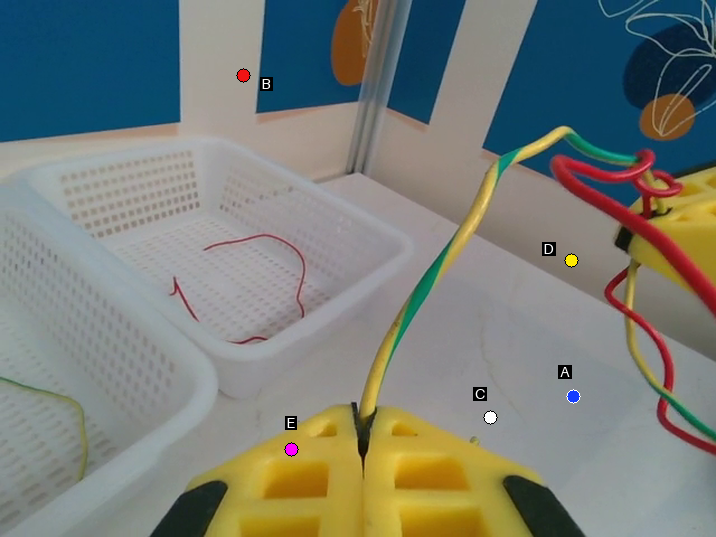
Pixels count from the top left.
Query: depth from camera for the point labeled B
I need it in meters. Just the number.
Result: 0.600
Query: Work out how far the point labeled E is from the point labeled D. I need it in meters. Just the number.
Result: 0.740
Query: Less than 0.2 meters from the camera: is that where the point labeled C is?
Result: no
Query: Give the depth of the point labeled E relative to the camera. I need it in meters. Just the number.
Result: 0.073
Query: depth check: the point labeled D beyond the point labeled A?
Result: yes
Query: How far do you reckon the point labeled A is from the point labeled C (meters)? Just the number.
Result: 0.117
